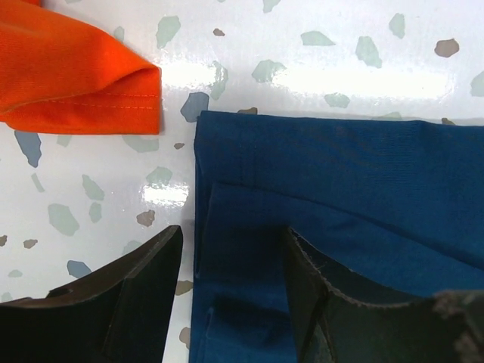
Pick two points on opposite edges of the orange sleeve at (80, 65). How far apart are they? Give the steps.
Real size ≈ 5.0 cm
Edge pixels: (80, 21), (80, 134)
Size in pixels = 134 - 21 = 113 px
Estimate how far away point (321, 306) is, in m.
0.075
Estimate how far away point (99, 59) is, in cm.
12.4
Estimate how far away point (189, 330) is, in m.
0.172
